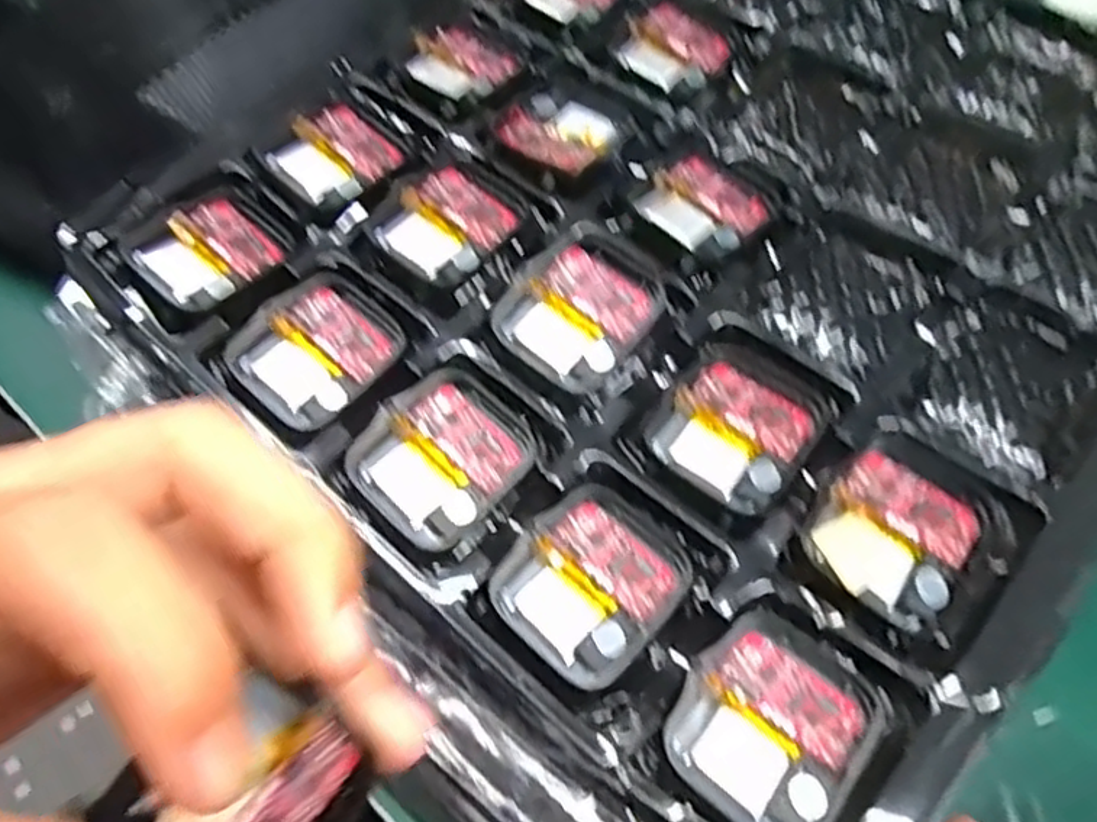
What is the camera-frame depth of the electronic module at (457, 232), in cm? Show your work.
Opposite edges: (483, 177), (410, 274)
Real span parallel to the image plane ~ 3.7 cm
Span in the image = sqrt((483 - 410)**2 + (274 - 177)**2) = 121 px
Focal length ~ 860 px
Distance = focal length * real span / span in the image = 860 * 3.7 / 121 = 26.3 cm
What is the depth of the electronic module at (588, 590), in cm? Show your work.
Opposite edges: (650, 522), (534, 655)
Real span parallel to the image plane ~ 4.3 cm
Span in the image = sqrt((650 - 534)**2 + (655 - 522)**2) = 176 px
Distance = focal length * real span / span in the image = 860 * 4.3 / 176 = 21.0 cm
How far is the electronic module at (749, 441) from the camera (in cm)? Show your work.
Opposite edges: (668, 389), (797, 474)
Real span parallel to the image plane ~ 4.0 cm
Span in the image = sqrt((797 - 668)**2 + (474 - 389)**2) = 154 px
Distance = focal length * real span / span in the image = 860 * 4.0 / 154 = 22.3 cm
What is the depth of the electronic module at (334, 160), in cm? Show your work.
Opposite edges: (292, 199), (375, 121)
Real span parallel to the image plane ~ 3.6 cm
Span in the image = sqrt((375 - 292)**2 + (199 - 121)**2) = 114 px
Distance = focal length * real span / span in the image = 860 * 3.6 / 114 = 27.2 cm
